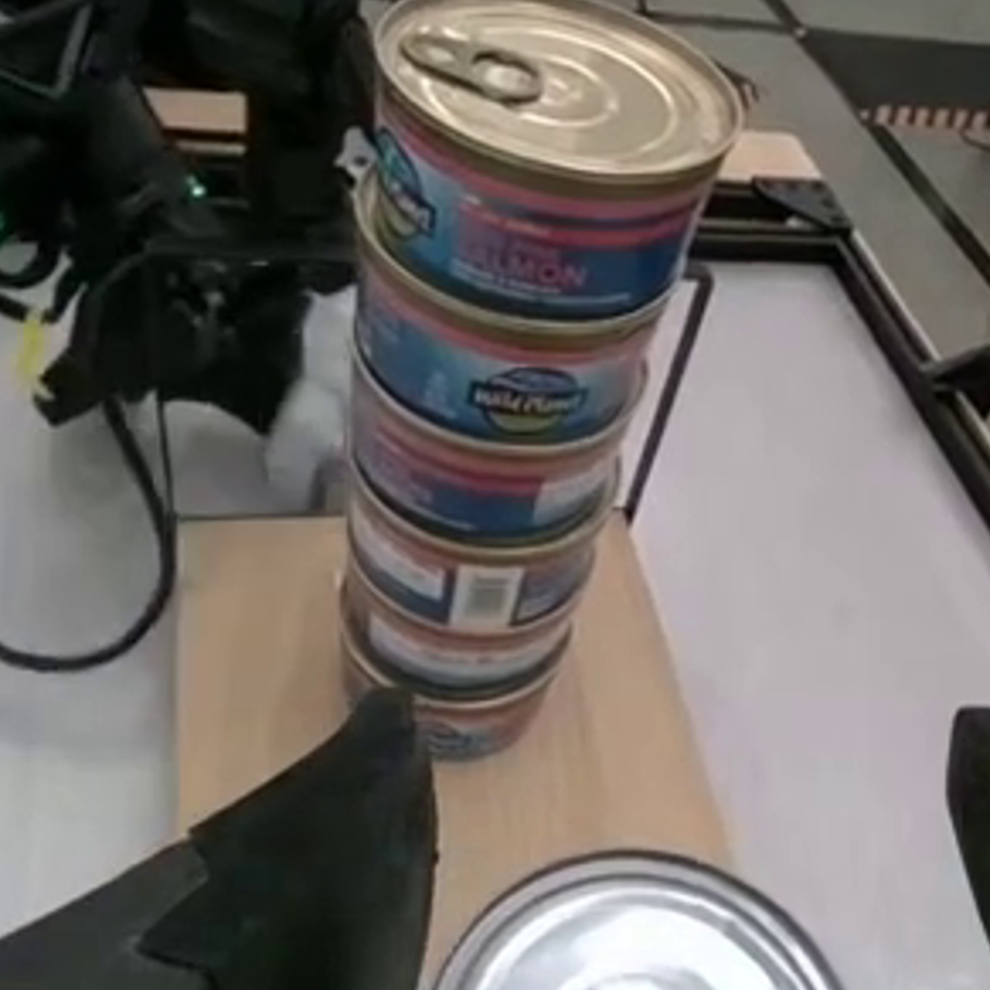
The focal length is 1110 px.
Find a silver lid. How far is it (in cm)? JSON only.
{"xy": [546, 76], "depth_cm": 26.2}
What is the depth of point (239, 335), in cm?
46.3
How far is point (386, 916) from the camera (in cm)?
8.8
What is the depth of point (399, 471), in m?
0.317
